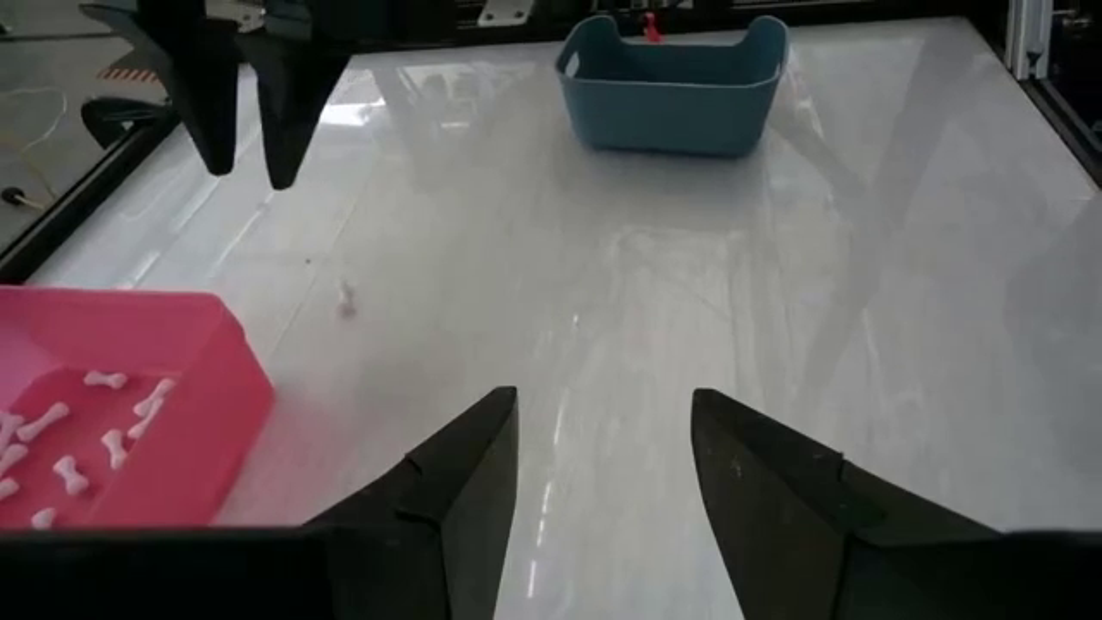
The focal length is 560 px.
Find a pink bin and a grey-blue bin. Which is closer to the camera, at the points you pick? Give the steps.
Pink bin: pixel (155, 336), depth ≈ 29.7 cm
Grey-blue bin: pixel (667, 97), depth ≈ 36.1 cm
Comparison: 29.7 < 36.1
Answer: pink bin
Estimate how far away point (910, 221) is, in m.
0.337
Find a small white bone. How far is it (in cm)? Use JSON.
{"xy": [28, 431], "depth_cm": 30.2}
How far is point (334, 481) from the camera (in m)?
0.272
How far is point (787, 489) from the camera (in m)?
0.070
